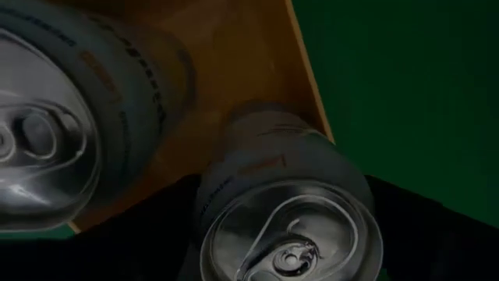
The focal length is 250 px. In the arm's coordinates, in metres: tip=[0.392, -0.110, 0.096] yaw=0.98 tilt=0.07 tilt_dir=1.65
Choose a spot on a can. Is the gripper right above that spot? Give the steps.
Can: at (286, 225)
Going straight down, the gripper lands at: (274, 187)
Error right in the image ≈ -0.002 m
Error up in the image ≈ 0.006 m (as if seen from straight overhead; perspective puts the point's pixel below the landing spot)
Image right, in the arm's axes = (cos(yaw), sin(yaw)) = (cos(0.98), sin(0.98)) = (0.557, 0.830)
Image up, in the arm's axes = (-sin(yaw), cos(yaw)) = (-0.830, 0.557)
Move = error right * image right + error up * image up = -0.002 * (0.557, 0.830) + 0.006 * (-0.830, 0.557) = (-0.006, 0.002) m
Target = tip + move = (0.392, -0.110) + (-0.006, 0.002) = (0.386, -0.108) m
Distance to move = sqrt((-0.006)^2 + 0.002^2) = 0.006 m
Lined up (within 0.02 m)? 0.006 < 0.02, so yes
